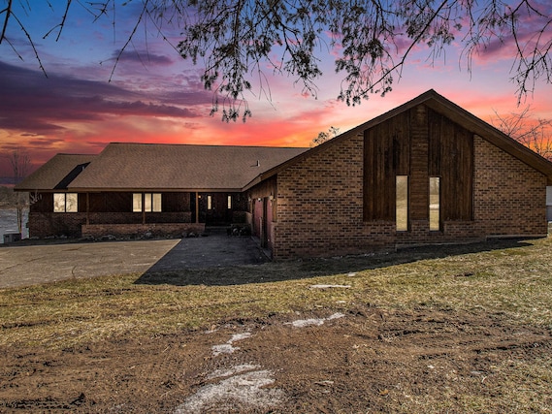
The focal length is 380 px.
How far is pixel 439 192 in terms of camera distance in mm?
14055

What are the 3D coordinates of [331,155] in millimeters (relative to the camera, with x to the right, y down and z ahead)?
(1911, -1776, 13171)

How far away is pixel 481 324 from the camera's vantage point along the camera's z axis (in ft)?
18.5

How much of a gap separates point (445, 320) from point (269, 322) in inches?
109

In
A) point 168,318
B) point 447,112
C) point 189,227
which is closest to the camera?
point 168,318

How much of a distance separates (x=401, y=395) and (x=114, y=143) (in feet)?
103

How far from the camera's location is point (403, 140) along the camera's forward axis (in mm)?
13741

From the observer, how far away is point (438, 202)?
556 inches

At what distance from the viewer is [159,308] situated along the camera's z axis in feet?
24.3

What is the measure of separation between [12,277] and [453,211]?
15.0 m

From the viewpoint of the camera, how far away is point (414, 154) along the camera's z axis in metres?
13.8

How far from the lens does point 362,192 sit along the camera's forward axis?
43.7 ft

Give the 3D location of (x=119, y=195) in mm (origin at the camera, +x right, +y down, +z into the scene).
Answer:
(-10787, -804, 26473)

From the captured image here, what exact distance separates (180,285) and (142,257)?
661 cm

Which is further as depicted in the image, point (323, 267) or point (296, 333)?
point (323, 267)

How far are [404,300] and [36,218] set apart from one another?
26600 mm

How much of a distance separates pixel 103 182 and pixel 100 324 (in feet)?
67.4

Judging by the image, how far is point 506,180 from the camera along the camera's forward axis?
47.3 ft

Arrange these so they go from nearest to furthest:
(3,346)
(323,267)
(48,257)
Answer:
(3,346) → (323,267) → (48,257)

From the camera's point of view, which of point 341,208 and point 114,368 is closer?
point 114,368

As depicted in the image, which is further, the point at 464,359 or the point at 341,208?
the point at 341,208

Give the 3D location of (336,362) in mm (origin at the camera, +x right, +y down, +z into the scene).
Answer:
(713, 1839, 4517)

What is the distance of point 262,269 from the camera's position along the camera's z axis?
1172cm
